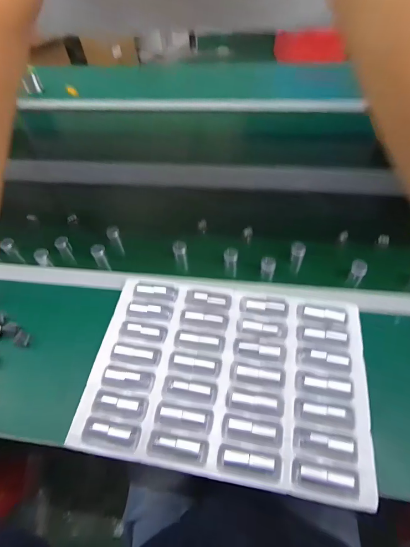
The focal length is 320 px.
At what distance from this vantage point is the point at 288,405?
0.515m

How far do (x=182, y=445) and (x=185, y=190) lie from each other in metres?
0.530

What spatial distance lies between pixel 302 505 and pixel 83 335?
50.0 centimetres

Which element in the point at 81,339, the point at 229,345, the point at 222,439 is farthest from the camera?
the point at 81,339

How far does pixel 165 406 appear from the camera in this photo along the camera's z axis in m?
0.524

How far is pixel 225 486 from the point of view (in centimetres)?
53.7

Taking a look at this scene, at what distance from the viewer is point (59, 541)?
960 mm

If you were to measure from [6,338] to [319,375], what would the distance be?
22.68 inches

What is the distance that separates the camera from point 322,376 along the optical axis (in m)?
0.527

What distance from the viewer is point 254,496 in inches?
20.32

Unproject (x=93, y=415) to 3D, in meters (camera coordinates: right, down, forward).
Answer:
(-0.180, 0.228, 0.520)

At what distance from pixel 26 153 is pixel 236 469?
1300 millimetres

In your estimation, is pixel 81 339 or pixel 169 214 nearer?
pixel 81 339

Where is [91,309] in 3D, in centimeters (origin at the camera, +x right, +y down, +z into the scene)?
(-24.4, 7.8, 69.4)

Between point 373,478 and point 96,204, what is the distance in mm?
747

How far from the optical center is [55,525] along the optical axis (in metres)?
0.979

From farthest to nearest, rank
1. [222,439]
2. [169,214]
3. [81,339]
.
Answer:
[169,214], [81,339], [222,439]

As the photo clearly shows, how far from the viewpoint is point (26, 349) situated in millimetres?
619

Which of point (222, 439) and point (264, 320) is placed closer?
point (222, 439)

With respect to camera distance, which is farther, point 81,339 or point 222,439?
point 81,339

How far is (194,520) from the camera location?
1.725 feet

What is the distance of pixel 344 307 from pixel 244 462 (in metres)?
0.331

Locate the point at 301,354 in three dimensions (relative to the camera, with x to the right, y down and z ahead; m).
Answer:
(0.168, 0.142, 0.563)
